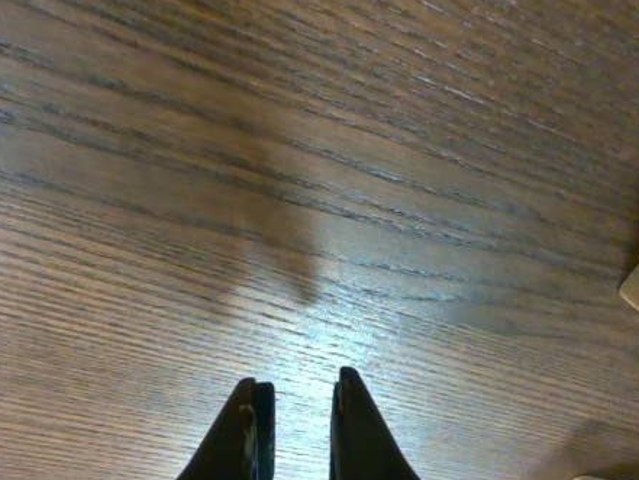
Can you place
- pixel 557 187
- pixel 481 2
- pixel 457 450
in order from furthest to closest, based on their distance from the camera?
1. pixel 457 450
2. pixel 557 187
3. pixel 481 2

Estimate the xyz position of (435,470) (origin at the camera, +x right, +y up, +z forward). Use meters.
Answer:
(0.035, -0.071, 0.148)

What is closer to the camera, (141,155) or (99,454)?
(141,155)

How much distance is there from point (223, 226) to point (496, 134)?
56 mm

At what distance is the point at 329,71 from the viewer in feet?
0.266

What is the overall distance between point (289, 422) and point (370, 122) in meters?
0.081

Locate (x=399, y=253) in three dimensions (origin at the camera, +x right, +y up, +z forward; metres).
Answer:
(0.017, -0.003, 0.103)

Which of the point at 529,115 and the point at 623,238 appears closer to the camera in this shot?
the point at 529,115

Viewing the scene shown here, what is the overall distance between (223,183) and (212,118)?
1.2cm

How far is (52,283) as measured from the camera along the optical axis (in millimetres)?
91

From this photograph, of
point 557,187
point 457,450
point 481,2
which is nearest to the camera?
point 481,2

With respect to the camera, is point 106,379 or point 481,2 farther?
point 106,379

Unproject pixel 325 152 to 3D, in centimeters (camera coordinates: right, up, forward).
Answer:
(0.1, 1.6, 8.8)

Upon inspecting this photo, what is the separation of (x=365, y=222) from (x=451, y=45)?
1.43 inches

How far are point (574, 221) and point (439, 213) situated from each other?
0.107ft

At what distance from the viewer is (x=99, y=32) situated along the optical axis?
71 mm

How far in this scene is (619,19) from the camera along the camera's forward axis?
8.7 cm

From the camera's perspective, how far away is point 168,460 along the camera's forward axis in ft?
0.405

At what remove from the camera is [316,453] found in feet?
0.436

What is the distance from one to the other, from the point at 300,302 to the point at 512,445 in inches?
3.60

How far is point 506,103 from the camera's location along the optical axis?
3.57 inches

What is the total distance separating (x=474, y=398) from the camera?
0.133m

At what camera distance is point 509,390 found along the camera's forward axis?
0.441 feet
